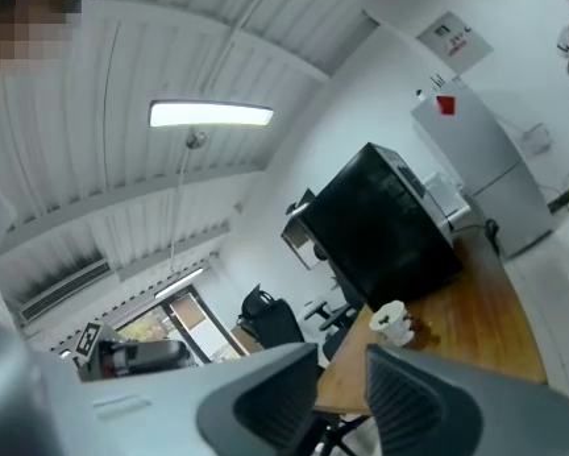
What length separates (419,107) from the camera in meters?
1.167

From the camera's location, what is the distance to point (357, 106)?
6.434 feet

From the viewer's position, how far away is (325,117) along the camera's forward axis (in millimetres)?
2280

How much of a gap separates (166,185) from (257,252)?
2.221 meters

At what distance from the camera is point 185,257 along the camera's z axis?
14.569ft

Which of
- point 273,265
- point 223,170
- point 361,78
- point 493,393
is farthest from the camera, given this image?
point 273,265

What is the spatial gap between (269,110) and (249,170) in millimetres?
1298

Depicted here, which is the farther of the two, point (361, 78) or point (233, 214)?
point (233, 214)

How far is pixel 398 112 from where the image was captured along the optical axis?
1673mm

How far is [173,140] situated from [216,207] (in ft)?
5.931

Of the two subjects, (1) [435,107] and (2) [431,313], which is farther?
(1) [435,107]

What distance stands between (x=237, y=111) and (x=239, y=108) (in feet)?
0.091

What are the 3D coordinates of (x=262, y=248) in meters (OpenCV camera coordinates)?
(-0.426, 0.389, 3.910)

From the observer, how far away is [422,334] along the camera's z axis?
1.173ft

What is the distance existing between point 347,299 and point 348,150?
1.685 metres

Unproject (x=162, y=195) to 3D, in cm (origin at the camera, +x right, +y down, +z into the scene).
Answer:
(-162.4, -44.0, 258.7)

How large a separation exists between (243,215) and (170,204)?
57.77 inches

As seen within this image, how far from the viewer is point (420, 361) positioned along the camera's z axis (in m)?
0.058

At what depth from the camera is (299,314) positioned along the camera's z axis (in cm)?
372.5

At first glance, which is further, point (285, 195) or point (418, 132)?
point (285, 195)

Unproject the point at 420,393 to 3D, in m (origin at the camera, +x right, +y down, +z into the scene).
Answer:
(0.046, 0.060, 0.045)

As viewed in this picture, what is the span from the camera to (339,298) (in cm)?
292.7

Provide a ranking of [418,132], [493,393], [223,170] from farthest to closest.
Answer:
[223,170]
[418,132]
[493,393]
